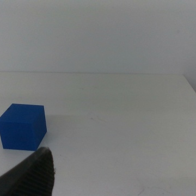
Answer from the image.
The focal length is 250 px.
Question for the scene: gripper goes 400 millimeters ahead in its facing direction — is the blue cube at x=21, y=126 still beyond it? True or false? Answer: False.
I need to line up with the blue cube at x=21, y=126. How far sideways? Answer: Left 140 millimeters.
